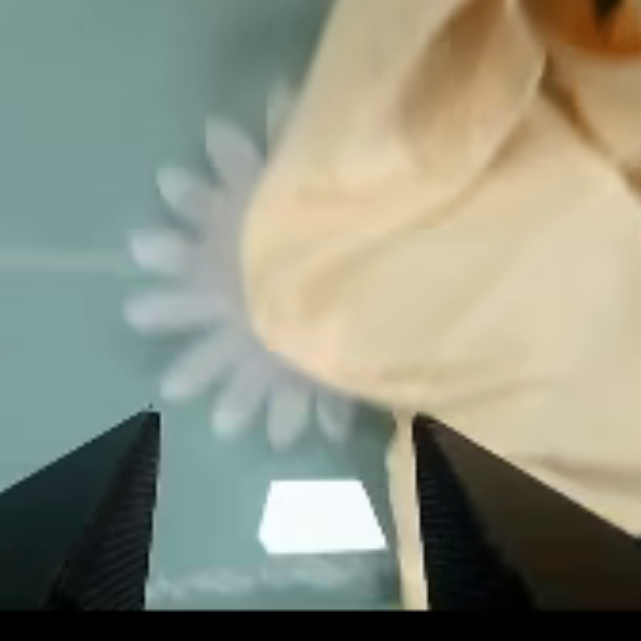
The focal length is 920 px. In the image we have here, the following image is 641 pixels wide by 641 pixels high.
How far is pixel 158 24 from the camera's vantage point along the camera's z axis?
0.814ft

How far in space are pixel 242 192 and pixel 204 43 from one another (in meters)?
0.043

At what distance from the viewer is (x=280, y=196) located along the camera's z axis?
0.885 feet

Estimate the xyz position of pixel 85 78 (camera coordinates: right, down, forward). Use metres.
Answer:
(-0.063, -0.065, 0.244)

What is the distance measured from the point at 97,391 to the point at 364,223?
9.4 cm

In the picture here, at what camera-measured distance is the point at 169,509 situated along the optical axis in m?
0.290

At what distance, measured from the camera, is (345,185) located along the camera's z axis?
10.68 inches

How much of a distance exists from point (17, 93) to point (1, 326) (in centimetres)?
6.4

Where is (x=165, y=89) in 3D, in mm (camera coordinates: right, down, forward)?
(-43, -64, 253)

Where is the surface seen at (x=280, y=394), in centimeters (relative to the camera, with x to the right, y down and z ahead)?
(-1.3, 2.4, 29.2)

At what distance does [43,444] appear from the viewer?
26.8cm

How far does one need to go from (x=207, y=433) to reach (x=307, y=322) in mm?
47

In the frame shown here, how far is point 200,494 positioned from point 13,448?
6.1cm

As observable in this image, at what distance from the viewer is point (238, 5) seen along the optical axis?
255mm

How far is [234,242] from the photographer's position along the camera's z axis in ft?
0.887

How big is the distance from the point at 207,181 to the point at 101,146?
3.2cm

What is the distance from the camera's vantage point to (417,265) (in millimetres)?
289

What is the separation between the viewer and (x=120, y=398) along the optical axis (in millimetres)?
272
